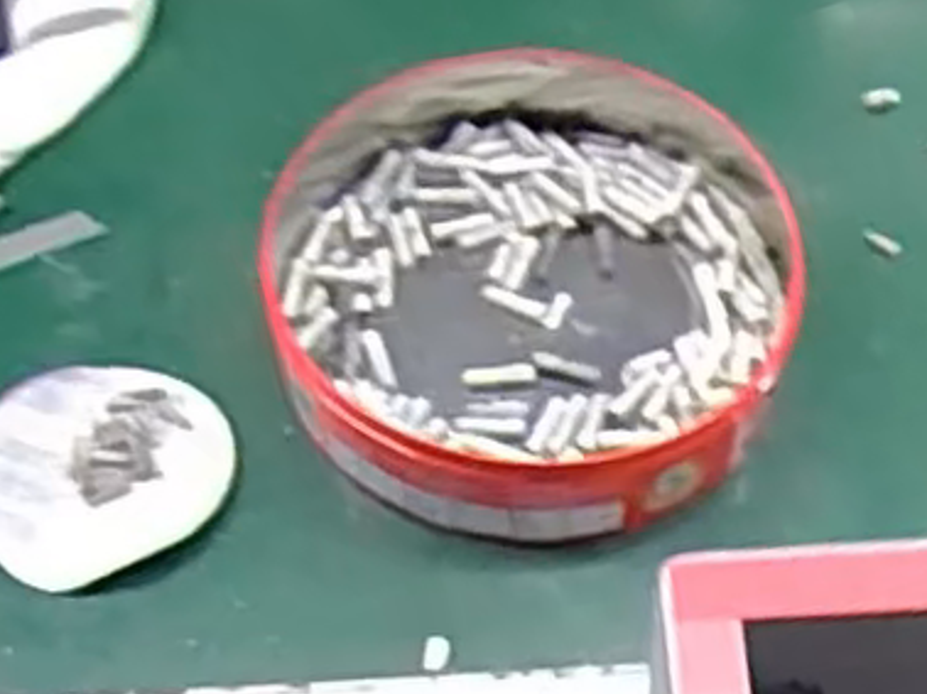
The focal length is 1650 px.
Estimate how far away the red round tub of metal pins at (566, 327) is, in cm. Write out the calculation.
Edge pixels: (260, 296), (806, 296)
Actual size: about 26.9 cm
Size in the image = 806 - 260 = 546 px
Distance from the camera = focal length * actual size / size in the image = 1650 * 26.9 / 546 = 81.3 cm
